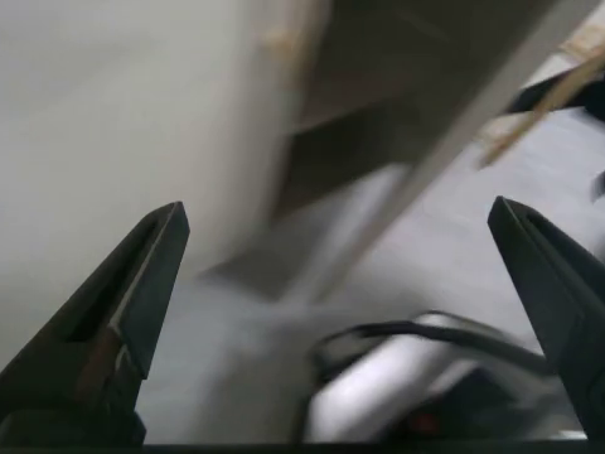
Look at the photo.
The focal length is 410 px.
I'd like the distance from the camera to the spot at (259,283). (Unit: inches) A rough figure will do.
approx. 34 in
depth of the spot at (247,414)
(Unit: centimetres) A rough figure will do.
approx. 75 cm
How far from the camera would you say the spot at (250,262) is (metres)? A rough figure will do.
approx. 0.87 m
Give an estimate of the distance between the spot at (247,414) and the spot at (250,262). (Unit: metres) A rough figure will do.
approx. 0.29 m
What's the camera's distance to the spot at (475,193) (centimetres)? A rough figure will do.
approx. 108 cm
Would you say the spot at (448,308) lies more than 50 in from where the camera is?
no
